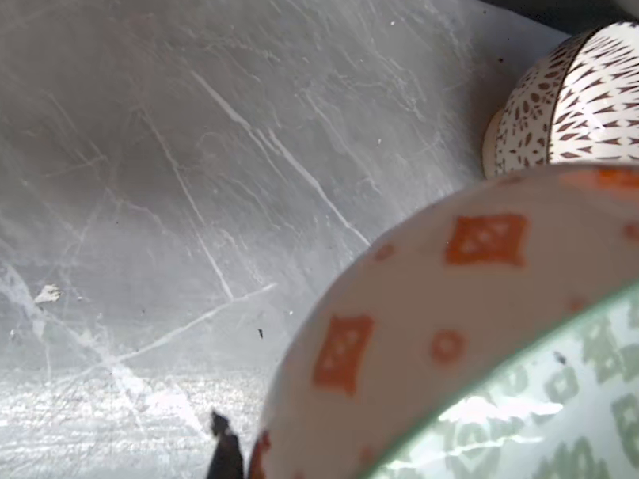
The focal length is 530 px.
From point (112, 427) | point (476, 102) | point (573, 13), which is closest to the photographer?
point (112, 427)

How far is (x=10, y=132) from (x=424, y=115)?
0.185 meters

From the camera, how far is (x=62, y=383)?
188 mm

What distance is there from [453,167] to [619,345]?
0.532ft

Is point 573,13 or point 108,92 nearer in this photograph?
point 108,92

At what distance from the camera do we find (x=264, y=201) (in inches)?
8.74

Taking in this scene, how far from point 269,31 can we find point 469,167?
13.3cm

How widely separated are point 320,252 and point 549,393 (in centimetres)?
12.3

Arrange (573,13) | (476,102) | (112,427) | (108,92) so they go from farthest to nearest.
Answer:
(476,102)
(573,13)
(112,427)
(108,92)

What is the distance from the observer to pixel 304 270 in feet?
0.783

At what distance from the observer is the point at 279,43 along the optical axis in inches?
8.41

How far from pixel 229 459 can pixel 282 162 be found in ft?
0.485

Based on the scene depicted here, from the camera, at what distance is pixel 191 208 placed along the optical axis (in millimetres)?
204

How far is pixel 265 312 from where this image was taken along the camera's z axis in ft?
0.758

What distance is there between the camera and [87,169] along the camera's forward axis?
0.589 ft

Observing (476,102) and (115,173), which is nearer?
(115,173)

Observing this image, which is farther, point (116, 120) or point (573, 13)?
point (573, 13)

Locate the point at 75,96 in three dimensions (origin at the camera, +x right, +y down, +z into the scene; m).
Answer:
(-0.085, -0.047, 0.173)

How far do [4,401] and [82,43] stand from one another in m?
0.117

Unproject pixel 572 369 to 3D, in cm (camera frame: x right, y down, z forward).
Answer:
(5.6, 2.6, 13.3)

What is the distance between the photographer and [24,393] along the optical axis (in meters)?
0.182

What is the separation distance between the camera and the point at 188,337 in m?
0.213

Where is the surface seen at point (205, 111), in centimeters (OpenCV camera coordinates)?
(-4.5, -4.7, 20.1)
